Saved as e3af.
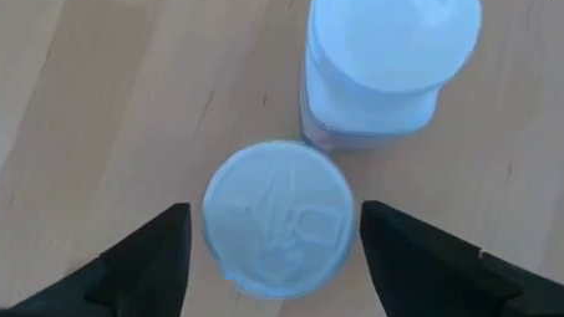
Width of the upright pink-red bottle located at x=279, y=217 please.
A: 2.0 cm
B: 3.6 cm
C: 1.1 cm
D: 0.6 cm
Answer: B
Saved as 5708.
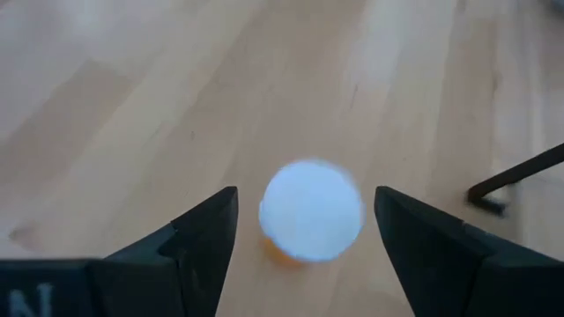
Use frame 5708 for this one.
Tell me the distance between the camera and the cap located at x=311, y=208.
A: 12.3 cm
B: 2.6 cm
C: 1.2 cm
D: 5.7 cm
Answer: A
